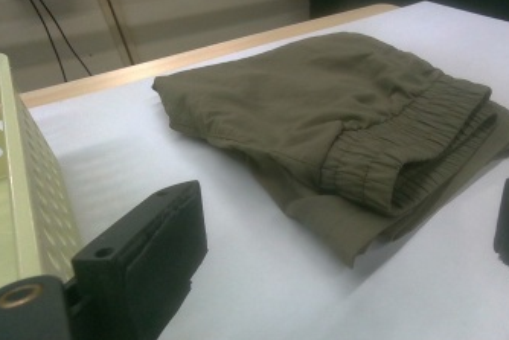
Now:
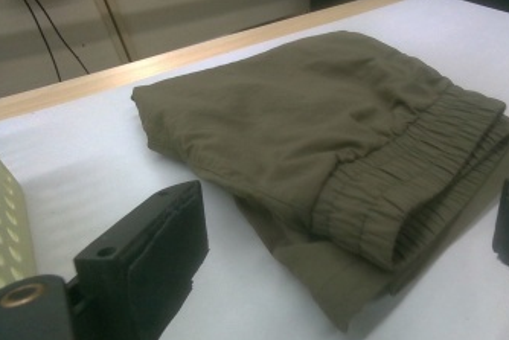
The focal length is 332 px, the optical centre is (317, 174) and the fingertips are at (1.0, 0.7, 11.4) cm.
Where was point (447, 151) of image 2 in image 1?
[439, 128]
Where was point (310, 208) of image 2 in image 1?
[320, 164]
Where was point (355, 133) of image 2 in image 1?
[358, 109]
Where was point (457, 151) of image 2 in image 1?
[448, 128]
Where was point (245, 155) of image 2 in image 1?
[260, 129]
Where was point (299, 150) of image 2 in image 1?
[308, 122]
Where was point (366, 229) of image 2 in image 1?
[369, 177]
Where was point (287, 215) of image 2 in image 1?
[299, 171]
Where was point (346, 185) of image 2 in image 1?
[351, 145]
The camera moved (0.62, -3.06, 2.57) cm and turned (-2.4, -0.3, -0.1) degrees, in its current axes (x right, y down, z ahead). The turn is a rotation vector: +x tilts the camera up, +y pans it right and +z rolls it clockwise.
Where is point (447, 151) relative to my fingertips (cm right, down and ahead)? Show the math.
Match in image 1: (439, 128)
Lens distortion: small
With the camera's turn undone = (439, 128) rotated by (2.4, 0.3, 0.1) degrees = (442, 114)
Shift in y = 114 - 151 = -37 px
Pixels from centre = 114 - 174 = -60 px
Depth = (focal length * move down - pixels from centre * move ahead) / shift = (332 * (-3.06) - (-60) * 2.57) / (-37) = (-1015.92 - (-154.2)) / (-37) = -861.72 / (-37) = 23.3 cm
Right of the camera = (x - centre x) * depth / focal length = (447 - 317) * 23.3 / 332 = 9.1 cm
Down from the camera = (y - centre y) * depth / focal length = (151 - 174) * 23.3 / 332 = -1.6 cm
From the fingertips = (right, down, depth) - fingertips = (9.1, -1.6, 23.3) - (1.0, 0.7, 11.4) = (8.1, -2.3, 11.9) cm
Between the fingers? no
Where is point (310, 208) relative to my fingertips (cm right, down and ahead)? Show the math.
Match in image 1: (320, 164)
Lens distortion: small
With the camera's turn undone = (320, 164) rotated by (2.4, 0.3, 0.1) degrees = (322, 150)
Shift in y = 150 - 208 = -58 px
Pixels from centre = 150 - 174 = -24 px
Depth = (focal length * move down - pixels from centre * move ahead) / shift = (332 * (-3.06) - (-24) * 2.57) / (-58) = (-1015.92 - (-61.68)) / (-58) = -954.24 / (-58) = 16.5 cm
Right of the camera = (x - centre x) * depth / focal length = (310 - 317) * 16.5 / 332 = -0.3 cm
Down from the camera = (y - centre y) * depth / focal length = (208 - 174) * 16.5 / 332 = 1.7 cm
From the fingertips = (right, down, depth) - fingertips = (-0.3, 1.7, 16.5) - (1.0, 0.7, 11.4) = (-1.3, 1.0, 5.1) cm
Between the fingers? no
